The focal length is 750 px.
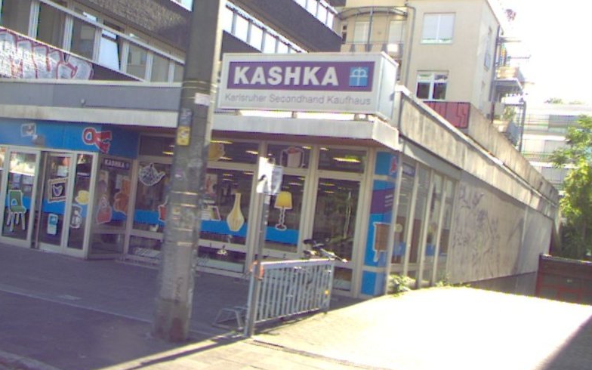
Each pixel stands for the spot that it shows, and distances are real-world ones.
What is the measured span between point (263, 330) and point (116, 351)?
2.35 m

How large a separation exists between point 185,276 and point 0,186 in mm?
10087

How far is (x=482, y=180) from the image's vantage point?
22877 millimetres

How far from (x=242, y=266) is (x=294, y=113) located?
518 cm

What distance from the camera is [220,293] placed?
13536 millimetres

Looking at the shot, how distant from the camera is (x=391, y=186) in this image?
47.5ft

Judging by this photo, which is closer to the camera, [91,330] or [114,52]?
[91,330]

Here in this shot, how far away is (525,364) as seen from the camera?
1023cm

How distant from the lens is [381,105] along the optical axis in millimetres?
13051

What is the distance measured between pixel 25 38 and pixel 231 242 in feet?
34.1

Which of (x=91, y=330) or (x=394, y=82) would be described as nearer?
(x=91, y=330)

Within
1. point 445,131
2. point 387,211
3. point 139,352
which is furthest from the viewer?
point 445,131

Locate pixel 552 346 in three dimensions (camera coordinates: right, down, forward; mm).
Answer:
(3850, 2398, 12075)

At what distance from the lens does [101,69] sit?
22.8 meters

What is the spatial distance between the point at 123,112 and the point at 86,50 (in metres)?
9.83

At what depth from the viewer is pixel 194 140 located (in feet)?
27.3

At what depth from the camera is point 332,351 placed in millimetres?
9473

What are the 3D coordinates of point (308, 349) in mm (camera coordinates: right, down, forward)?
(139, 1990, 9399)

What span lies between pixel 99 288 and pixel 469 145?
38.1ft

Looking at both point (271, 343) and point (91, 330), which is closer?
point (91, 330)

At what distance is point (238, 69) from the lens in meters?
13.9

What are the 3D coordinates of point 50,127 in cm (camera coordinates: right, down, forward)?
(-529, -121, 1557)

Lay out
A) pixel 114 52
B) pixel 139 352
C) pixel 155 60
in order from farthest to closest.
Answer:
pixel 155 60, pixel 114 52, pixel 139 352
